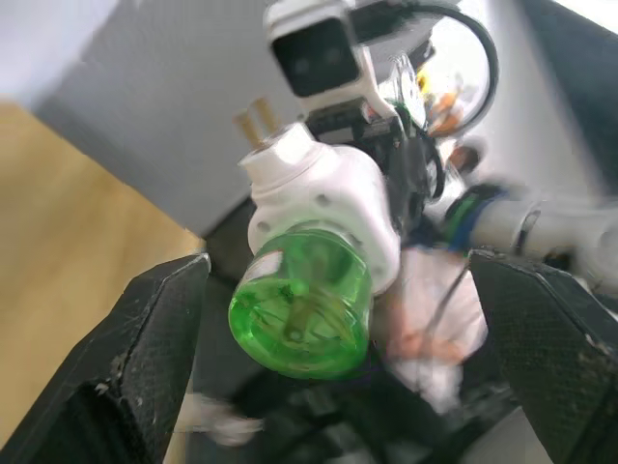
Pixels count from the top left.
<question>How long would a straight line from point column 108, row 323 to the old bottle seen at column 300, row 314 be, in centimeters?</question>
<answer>It's about 5.1 centimeters.</answer>
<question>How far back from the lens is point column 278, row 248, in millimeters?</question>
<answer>That's 114 millimeters.</answer>
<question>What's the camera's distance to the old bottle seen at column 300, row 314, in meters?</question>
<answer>0.105 meters from the camera.</answer>
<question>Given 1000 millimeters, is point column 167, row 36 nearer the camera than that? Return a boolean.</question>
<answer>true</answer>
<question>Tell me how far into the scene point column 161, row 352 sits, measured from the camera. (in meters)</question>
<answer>Point column 161, row 352 sits about 0.071 meters away.</answer>
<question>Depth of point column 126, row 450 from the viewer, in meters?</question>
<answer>Estimated at 0.062 meters.</answer>
